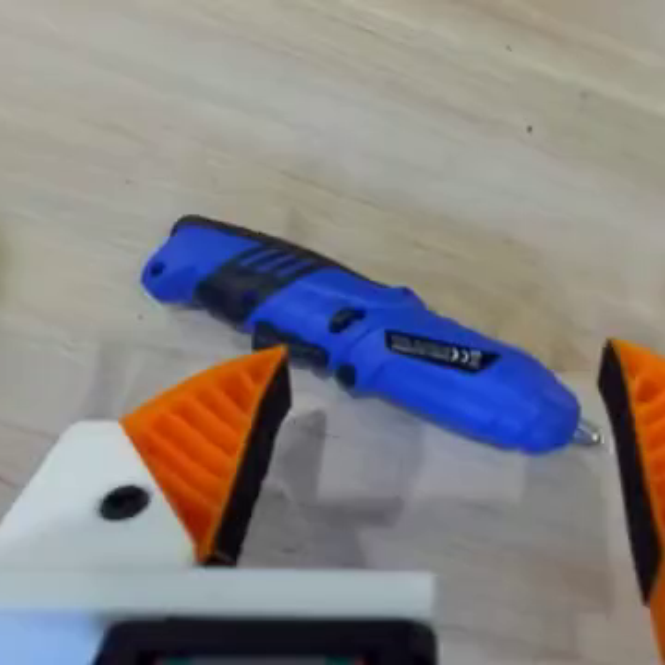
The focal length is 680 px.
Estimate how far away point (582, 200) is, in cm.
38.9
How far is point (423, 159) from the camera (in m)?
0.377
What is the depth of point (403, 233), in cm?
35.9
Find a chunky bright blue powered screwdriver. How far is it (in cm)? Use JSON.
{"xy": [359, 329], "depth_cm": 29.5}
